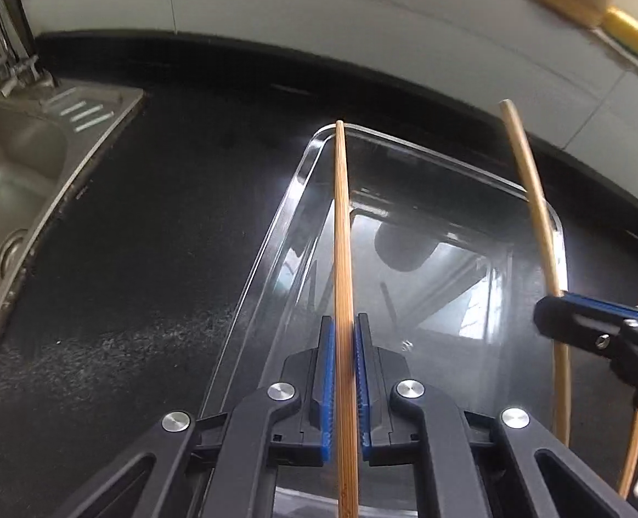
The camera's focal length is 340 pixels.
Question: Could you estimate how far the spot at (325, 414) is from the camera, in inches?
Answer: 3.1 in

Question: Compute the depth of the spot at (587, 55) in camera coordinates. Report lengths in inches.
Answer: 7.0 in

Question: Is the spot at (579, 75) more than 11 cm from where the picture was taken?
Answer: yes

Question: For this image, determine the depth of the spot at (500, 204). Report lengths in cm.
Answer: 24.2 cm

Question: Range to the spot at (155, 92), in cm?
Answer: 29.9 cm

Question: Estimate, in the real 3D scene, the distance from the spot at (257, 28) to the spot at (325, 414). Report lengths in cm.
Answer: 33.7 cm

